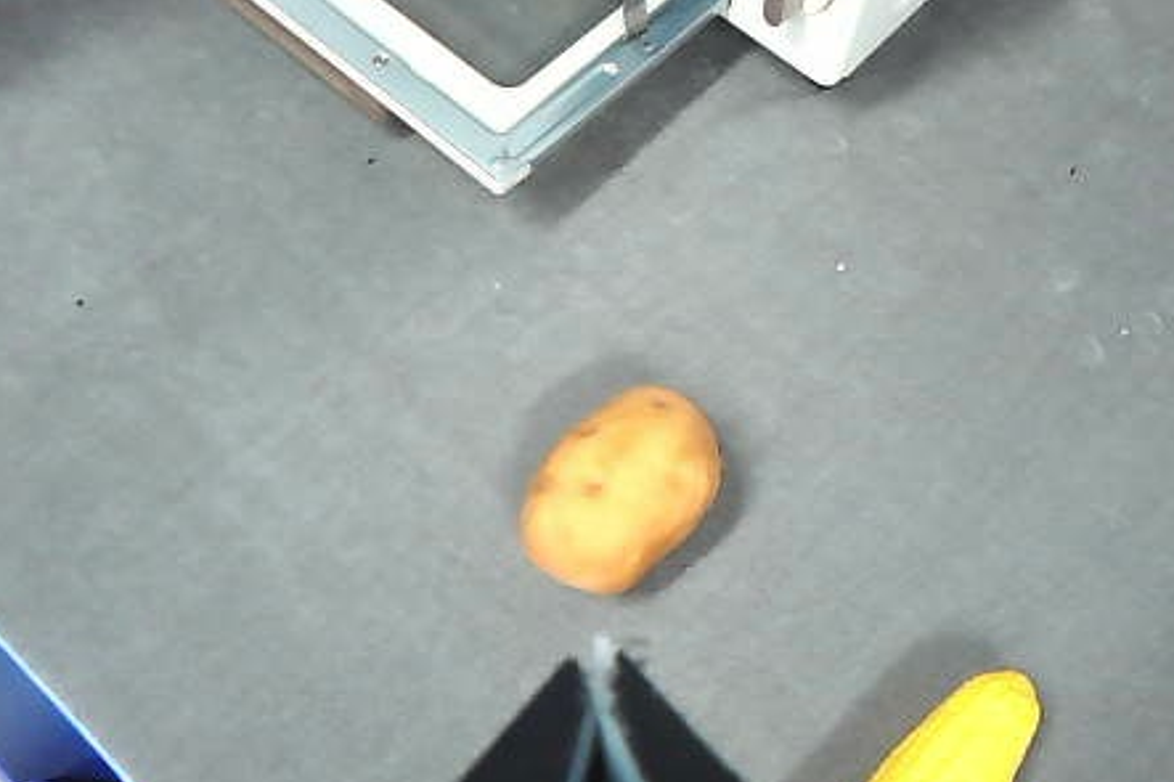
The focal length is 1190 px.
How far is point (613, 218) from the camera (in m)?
0.560
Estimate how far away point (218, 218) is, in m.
0.543
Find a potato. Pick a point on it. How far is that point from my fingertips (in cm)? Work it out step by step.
Where the fingertips would meet: pixel (600, 687), depth ≈ 13.4 cm
Potato: pixel (629, 481), depth ≈ 44.9 cm
Ahead = object depth − fingertip depth = 44.9 − 13.4 = 31.5 cm
Right of the fingertips ≈ 1.1 cm
Down from the fingertips ≈ -1.7 cm
Straight-line distance = √(ahead² + right² + down²) = √(31.5² + 1.1² + (-1.7)²) = 31.6 cm
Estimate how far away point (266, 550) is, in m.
0.482
